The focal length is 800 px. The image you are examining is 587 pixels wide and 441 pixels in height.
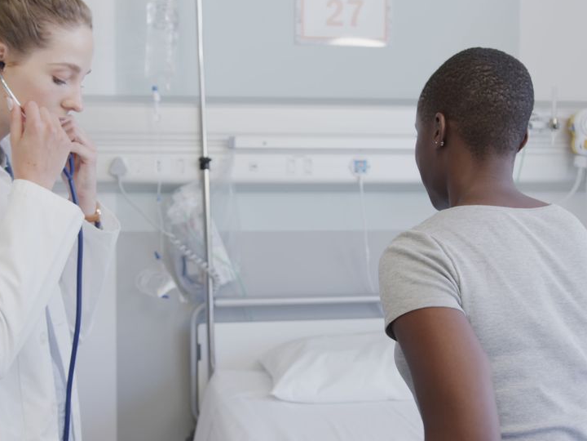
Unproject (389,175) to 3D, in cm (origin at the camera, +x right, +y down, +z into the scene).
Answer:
(33, -15, 269)

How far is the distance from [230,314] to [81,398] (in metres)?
0.56

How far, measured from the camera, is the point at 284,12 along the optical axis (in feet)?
9.00

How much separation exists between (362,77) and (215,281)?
88 centimetres

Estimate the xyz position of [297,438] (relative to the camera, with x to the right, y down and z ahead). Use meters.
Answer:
(0.01, 0.53, 1.95)

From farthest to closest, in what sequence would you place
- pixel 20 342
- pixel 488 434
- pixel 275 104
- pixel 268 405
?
pixel 275 104, pixel 268 405, pixel 20 342, pixel 488 434

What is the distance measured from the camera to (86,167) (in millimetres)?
1536

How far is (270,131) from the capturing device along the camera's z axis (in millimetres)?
2651

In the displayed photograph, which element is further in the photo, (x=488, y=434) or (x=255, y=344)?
(x=255, y=344)

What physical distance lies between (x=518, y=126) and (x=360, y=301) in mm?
1829

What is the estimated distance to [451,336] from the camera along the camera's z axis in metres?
0.83

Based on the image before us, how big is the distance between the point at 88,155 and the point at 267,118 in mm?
1172

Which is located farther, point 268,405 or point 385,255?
point 268,405

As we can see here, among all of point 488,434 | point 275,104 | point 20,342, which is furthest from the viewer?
point 275,104

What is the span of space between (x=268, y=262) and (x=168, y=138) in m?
0.55

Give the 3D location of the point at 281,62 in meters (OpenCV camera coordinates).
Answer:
(-0.04, -0.55, 2.76)

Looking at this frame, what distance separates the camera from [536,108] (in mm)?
2730

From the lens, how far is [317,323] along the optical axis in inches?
107

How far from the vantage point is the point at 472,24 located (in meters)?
2.82

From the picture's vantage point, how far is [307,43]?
2.77m

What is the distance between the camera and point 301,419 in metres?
2.11

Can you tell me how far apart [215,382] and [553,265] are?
1.68 meters
